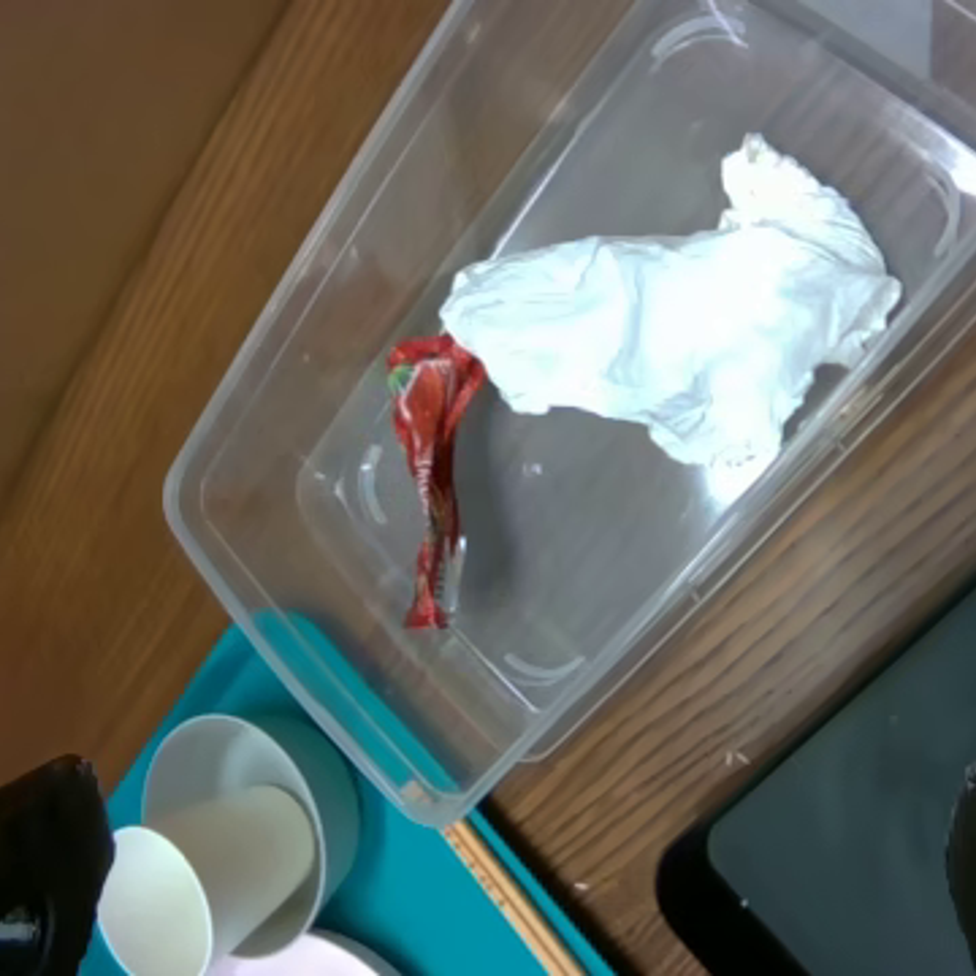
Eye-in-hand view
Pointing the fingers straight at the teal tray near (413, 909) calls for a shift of 5.7 centimetres to the left and 30.9 centimetres down.
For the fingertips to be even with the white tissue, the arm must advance 25.8 centimetres.
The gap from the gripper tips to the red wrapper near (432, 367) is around 32.0 centimetres.
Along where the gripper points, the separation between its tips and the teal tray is 24.2 centimetres.
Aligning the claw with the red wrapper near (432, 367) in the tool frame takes 4.4 centimetres to the left and 4.6 centimetres down.
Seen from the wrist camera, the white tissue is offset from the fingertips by 5.3 centimetres to the right.
